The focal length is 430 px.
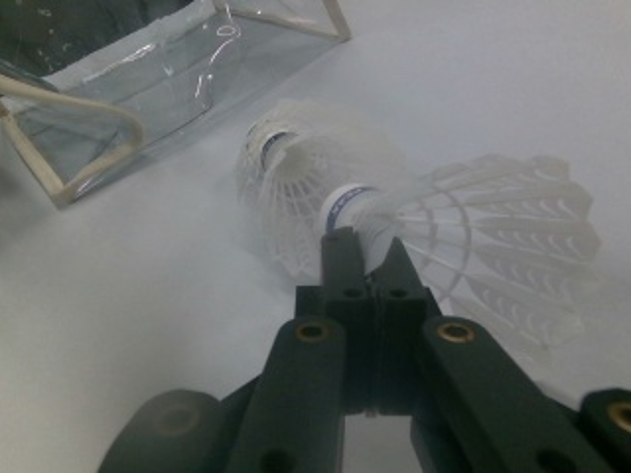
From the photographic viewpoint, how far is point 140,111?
1.120 ft

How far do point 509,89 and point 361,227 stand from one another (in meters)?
0.16

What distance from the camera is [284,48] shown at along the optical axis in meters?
0.35

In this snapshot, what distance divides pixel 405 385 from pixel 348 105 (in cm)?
22.1

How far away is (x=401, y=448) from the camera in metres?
0.13

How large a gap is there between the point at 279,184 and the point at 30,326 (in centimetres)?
13.7

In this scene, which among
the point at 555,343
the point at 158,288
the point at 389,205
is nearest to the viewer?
the point at 555,343

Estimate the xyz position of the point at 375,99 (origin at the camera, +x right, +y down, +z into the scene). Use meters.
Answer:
(0.038, -0.086, 0.269)

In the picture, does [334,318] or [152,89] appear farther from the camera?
[152,89]

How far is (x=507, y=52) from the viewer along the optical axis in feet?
0.89

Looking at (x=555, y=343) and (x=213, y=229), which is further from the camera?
(x=213, y=229)

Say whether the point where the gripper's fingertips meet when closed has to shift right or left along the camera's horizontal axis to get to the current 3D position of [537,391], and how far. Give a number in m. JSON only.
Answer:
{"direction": "right", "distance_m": 0.020}

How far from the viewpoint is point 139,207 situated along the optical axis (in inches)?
9.79

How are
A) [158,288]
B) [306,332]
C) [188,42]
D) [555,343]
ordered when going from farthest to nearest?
[188,42] > [158,288] > [555,343] > [306,332]

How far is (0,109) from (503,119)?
42.2 cm

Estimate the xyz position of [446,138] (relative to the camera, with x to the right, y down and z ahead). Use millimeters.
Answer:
(69, -52, 225)

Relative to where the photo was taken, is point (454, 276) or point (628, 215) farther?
point (628, 215)

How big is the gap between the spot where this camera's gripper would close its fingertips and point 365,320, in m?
0.03

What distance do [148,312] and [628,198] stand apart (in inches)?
8.18

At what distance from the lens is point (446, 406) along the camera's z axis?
60 mm

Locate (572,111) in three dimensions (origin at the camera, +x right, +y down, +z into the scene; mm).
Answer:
(132, -64, 217)

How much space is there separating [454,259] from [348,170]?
0.07 metres

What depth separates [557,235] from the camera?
0.15 meters

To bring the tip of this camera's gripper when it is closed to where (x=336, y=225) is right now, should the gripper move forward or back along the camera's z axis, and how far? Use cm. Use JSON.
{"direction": "forward", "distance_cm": 4.1}

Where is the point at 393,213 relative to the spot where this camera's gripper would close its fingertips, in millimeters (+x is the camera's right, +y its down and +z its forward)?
(19, -15, 44)

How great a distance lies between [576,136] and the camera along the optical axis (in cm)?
20.3

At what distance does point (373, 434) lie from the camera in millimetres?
130
